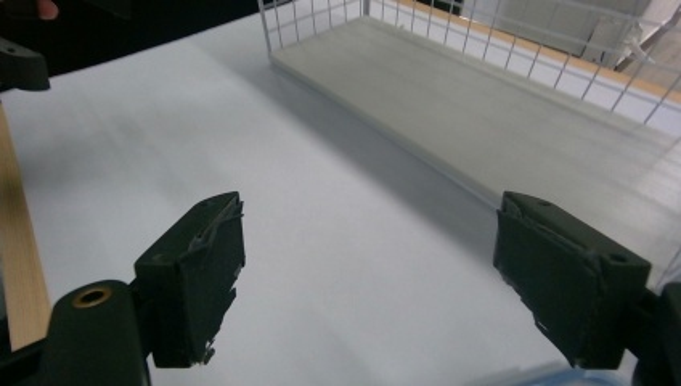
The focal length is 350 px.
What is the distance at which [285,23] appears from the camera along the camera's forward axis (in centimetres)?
47.9

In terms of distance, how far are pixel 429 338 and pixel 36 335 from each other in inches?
9.21

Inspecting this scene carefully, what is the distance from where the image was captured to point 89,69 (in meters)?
0.422

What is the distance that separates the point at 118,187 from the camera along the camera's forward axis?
0.287 metres

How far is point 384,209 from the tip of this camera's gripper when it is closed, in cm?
14.6

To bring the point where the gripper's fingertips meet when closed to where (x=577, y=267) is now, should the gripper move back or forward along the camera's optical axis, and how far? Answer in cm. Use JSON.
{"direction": "back", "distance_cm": 4.4}

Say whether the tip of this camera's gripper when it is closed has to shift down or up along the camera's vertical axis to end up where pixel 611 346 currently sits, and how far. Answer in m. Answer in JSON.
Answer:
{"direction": "down", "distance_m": 0.023}

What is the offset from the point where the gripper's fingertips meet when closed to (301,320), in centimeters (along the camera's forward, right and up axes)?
(9.3, -3.2, -6.9)

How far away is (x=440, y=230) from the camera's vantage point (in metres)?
0.241

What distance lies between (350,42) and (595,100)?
0.837 feet

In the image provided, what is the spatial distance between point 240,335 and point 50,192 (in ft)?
0.711

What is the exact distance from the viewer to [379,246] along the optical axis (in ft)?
0.773

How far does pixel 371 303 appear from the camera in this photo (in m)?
0.210

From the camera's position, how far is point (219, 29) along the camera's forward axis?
0.478 meters

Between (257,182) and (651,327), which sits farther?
(257,182)

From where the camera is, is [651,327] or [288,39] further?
[288,39]

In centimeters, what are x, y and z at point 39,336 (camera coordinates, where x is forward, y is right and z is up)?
(20.9, -18.1, -8.7)

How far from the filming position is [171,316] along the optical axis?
0.217 ft

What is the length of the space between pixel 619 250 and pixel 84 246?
0.988 ft

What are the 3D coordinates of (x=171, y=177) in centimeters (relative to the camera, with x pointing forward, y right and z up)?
(29.2, -14.1, 1.2)

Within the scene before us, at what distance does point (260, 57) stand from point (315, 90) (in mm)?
108

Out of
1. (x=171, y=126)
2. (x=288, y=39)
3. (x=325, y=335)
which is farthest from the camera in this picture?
(x=288, y=39)

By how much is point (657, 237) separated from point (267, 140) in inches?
11.42

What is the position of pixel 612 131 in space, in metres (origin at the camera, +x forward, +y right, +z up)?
(0.279, 0.220, 0.050)

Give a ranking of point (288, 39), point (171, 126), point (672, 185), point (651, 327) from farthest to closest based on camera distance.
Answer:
point (288, 39), point (171, 126), point (672, 185), point (651, 327)

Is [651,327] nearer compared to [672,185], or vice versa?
[651,327]

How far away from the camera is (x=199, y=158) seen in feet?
1.004
